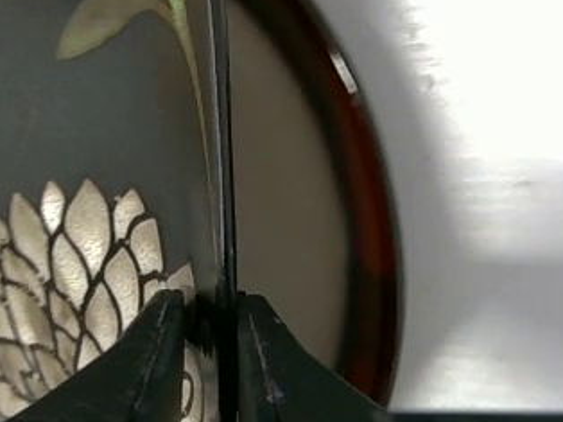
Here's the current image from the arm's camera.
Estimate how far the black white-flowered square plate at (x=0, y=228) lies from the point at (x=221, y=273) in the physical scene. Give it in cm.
7.3 cm
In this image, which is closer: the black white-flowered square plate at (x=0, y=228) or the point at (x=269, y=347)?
the point at (x=269, y=347)
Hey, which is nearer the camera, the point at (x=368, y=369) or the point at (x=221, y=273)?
the point at (x=221, y=273)
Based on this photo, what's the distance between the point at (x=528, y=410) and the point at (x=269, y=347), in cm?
8.1 cm
